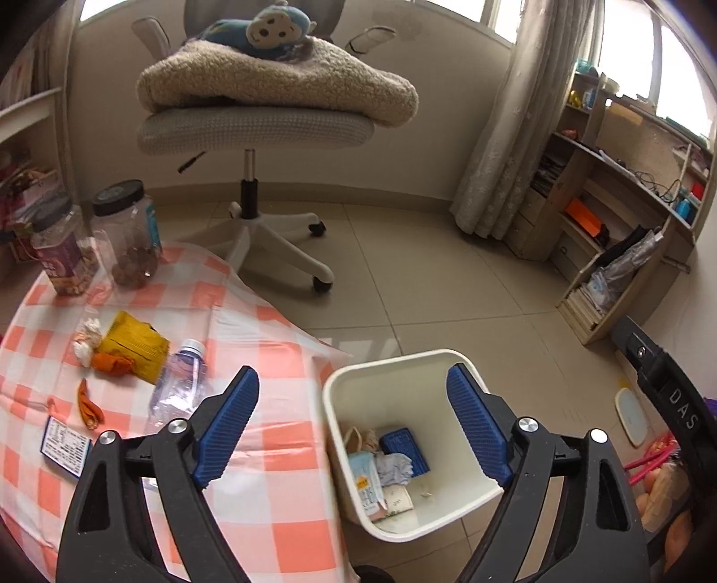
the office chair at (255, 130) compared to the yellow wrapper at (134, 345), nearer: yellow wrapper
measured depth of the white trash bin at (340, 381) (cm): 33.4
depth difference (the blue box at (405, 448) farther than the checkered tablecloth at (278, 515)) (cm): 27.8
pixel (152, 187)/pixel (202, 314) closer to camera: pixel (202, 314)
